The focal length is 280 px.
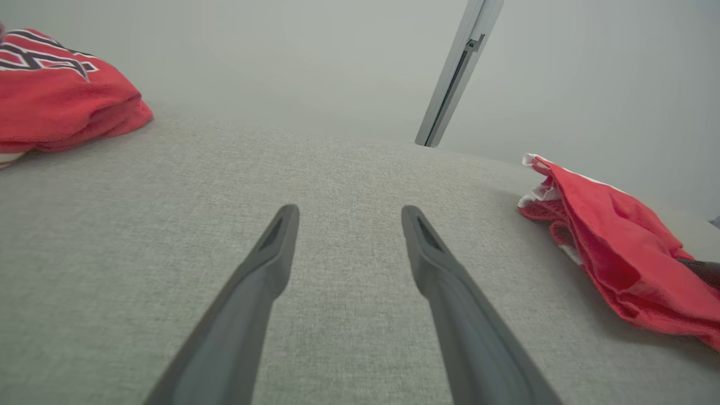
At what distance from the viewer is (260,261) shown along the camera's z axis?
0.245ft

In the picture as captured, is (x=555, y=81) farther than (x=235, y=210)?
Yes

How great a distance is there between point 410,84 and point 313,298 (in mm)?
558

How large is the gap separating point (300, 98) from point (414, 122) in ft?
0.884

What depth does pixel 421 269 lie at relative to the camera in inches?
3.29

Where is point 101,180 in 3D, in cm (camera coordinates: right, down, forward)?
(-18.2, -1.1, 18.7)

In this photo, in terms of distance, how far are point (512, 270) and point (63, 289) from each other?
0.268 metres

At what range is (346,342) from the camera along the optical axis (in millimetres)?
137

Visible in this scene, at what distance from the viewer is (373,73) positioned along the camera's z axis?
23.06 inches

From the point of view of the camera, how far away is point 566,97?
0.626 m

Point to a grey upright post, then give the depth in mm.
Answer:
(450, 79), 603 mm

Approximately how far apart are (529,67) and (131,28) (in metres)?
0.821

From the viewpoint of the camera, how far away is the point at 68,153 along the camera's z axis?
203 millimetres

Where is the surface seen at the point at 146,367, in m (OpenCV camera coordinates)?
(-0.090, 0.073, 0.111)

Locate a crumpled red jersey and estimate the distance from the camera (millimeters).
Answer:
(55, 96), 183 millimeters

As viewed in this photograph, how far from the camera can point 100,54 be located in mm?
536

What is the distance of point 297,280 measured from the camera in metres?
0.157

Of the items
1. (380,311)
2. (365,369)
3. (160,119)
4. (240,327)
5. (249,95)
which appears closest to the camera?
(240,327)

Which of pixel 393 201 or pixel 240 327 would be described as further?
pixel 393 201
